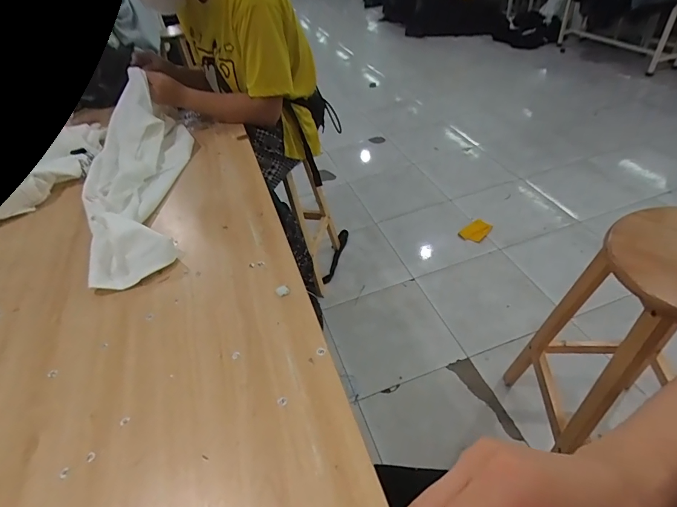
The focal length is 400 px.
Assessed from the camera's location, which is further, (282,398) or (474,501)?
(282,398)

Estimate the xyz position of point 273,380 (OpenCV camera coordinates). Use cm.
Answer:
(-7.8, 15.2, 47.5)

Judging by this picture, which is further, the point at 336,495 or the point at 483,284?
the point at 483,284

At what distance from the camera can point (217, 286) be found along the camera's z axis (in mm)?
592

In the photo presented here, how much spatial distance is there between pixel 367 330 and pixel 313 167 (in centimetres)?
63.1

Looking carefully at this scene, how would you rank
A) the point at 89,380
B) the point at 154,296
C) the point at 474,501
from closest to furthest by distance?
the point at 474,501 < the point at 89,380 < the point at 154,296

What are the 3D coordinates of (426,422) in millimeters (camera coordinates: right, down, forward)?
(267, 515, 1207)

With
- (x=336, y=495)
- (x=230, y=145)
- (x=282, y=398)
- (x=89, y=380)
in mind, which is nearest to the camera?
(x=336, y=495)

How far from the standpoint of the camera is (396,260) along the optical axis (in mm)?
1720

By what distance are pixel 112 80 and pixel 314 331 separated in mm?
1249

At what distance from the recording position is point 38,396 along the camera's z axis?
1.617 feet

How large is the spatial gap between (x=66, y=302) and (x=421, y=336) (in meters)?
1.106

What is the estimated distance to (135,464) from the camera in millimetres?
420

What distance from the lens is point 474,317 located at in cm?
141.6

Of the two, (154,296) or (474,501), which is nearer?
(474,501)

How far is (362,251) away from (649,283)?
1.215 metres

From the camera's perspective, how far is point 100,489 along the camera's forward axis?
407 mm

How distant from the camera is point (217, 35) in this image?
3.250 ft

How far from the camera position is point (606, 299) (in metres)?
1.328

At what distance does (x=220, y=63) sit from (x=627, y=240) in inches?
39.43

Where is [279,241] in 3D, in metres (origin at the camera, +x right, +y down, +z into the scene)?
(-0.096, -0.020, 0.645)

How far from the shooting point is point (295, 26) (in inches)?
38.30

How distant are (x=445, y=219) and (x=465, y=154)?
0.667 m
